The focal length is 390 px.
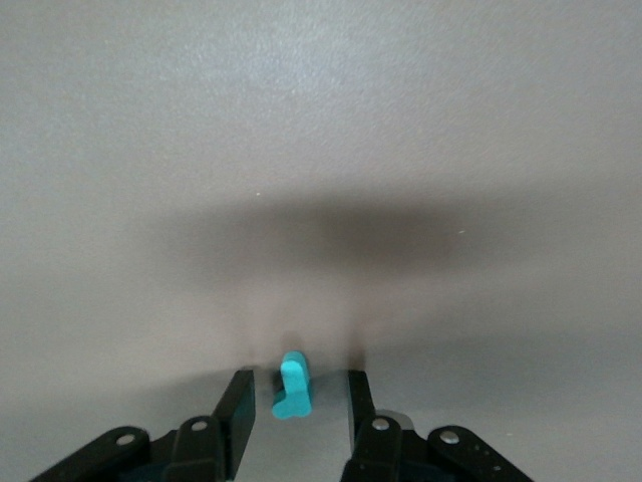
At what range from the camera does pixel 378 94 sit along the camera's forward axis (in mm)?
130

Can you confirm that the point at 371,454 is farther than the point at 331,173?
No

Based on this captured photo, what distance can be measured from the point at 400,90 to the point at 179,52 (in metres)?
0.075

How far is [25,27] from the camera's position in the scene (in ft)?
0.424

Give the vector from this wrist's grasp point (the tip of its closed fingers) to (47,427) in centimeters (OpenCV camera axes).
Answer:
(-11.1, 1.7, 0.5)

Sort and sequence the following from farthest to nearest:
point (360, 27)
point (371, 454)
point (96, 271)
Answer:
point (96, 271) → point (360, 27) → point (371, 454)

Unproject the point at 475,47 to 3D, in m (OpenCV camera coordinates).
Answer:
(0.049, -0.064, 0.125)

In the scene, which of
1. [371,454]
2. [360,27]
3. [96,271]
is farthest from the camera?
[96,271]

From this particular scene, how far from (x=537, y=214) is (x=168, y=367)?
15.4 centimetres

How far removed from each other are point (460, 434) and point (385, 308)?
53mm

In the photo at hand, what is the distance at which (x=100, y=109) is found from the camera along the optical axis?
0.135 meters

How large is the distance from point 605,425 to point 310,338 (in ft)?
0.416

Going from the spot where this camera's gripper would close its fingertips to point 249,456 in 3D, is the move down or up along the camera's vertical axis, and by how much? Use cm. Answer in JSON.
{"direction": "down", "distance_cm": 3.0}

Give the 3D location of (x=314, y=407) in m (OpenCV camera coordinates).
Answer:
(-0.004, 0.067, 0.161)

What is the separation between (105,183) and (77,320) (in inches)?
2.30

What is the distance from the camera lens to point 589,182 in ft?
0.442

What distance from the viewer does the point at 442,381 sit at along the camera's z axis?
0.512 ft

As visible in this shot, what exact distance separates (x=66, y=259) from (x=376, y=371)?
0.129 metres

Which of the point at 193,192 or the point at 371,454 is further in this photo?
the point at 193,192

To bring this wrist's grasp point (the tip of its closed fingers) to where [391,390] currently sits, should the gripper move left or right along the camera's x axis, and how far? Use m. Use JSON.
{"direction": "right", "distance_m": 0.038}

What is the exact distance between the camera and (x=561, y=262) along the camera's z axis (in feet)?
0.466

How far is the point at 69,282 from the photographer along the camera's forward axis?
0.151m

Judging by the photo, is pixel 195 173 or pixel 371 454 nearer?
pixel 371 454

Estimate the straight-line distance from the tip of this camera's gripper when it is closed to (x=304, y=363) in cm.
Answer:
2.0

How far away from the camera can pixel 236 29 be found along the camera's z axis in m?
0.127

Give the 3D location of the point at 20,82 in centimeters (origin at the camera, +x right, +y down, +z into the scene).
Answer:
(-10.5, -5.6, 13.3)

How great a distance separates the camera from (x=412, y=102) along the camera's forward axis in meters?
0.130
